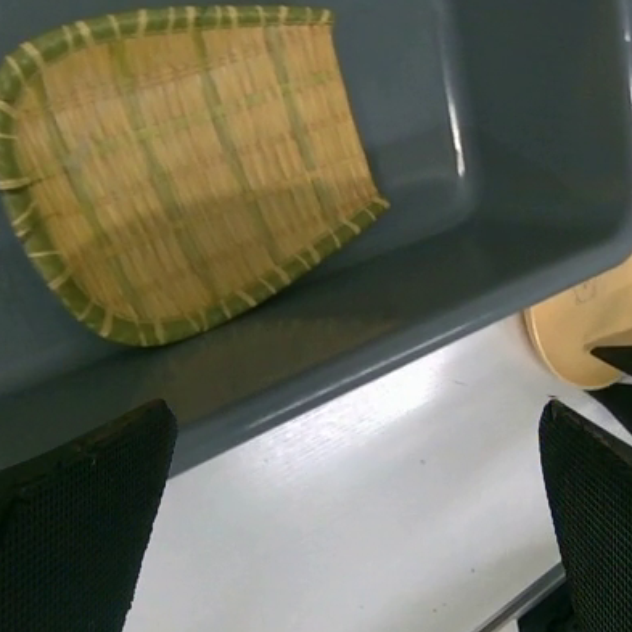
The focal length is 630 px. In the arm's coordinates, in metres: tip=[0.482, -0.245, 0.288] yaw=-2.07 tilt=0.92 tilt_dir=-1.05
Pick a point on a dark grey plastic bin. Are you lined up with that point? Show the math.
Dark grey plastic bin: pixel (497, 61)
Where the gripper would land if lowered vertically: (128, 318)
Error right in the picture ≈ 0.247 m
Error up in the picture ≈ 0.168 m
Picture right, in the arm's axes = (cos(yaw), sin(yaw)) = (cos(-2.07), sin(-2.07)) = (-0.479, -0.878)
Picture up, in the arm's axes = (-sin(yaw), cos(yaw)) = (0.878, -0.479)
Move = error right · picture right + error up · picture up = 0.247 · (-0.479, -0.878) + 0.168 · (0.878, -0.479) = (0.029, -0.297) m
Goal = tip + move = (0.482, -0.245) + (0.029, -0.297) = (0.511, -0.542) m
Distance to move = √(0.029² + (-0.297)²) = 0.298 m
Lined up (within 0.02 m)? 0.298 ≥ 0.02, so no
